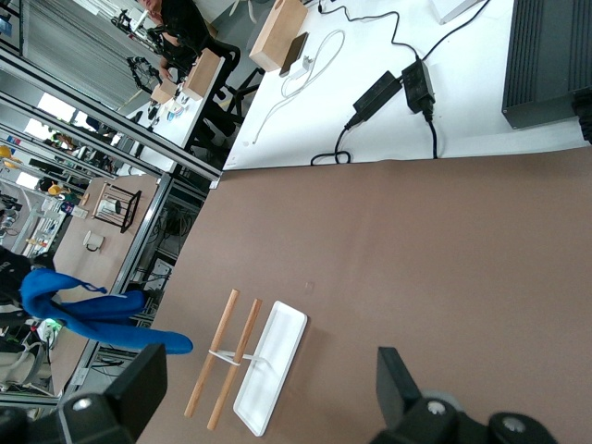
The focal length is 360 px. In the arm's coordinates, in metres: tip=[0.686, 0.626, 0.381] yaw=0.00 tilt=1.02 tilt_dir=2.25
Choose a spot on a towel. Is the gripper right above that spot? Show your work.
Towel: at (88, 310)
Spot straight below the gripper: (539, 416)
Offset right in the picture ≈ -0.397 m
Offset up in the picture ≈ 0.135 m
Picture right, in the arm's axes = (cos(yaw), sin(yaw)) = (cos(0.00), sin(0.00)) = (1.000, 0.000)
Picture up, in the arm's axes = (-sin(yaw), cos(yaw)) = (0.000, 1.000)
Move = offset right · picture right + offset up · picture up = -0.397 · (1.000, 0.000) + 0.135 · (0.000, 1.000) = (-0.397, 0.135) m
Goal = tip + move = (0.686, 0.626) + (-0.397, 0.135) = (0.289, 0.761) m
Length of the move = √((-0.397)² + 0.135²) = 0.419 m
Lined up (within 0.02 m)? 0.419 ≥ 0.02, so no
